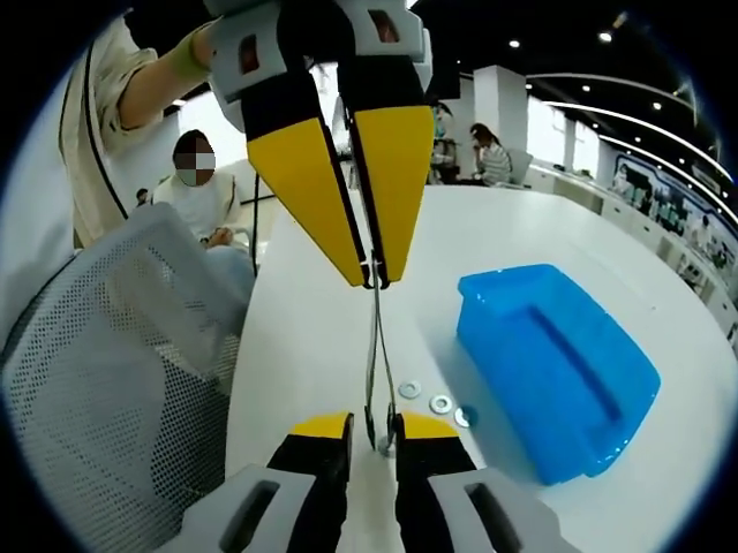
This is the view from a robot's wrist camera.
Question: If you stretched a string from the washers at <441, 403> straight to the container at <554, 357>, how long would it be?
Answer: about 0.115 m

Question: At what distance from the camera does the washers at <441, 403> appear?
Answer: about 0.152 m

Question: what is distance between the surface at <190, 408> and the desk at <299, 334>
Answer: about 0.135 m

Question: Please report how much more distance separates the camera from the surface at <197, 125> than from the surface at <377, 381>.
Answer: about 2.399 m

Question: How far apart are the surface at <197, 125> and the surface at <456, 251> in real space, point to point?
Answer: about 4.797 m

Question: From this vantage point, how far off is the desk at <299, 334>?
Answer: about 0.209 m

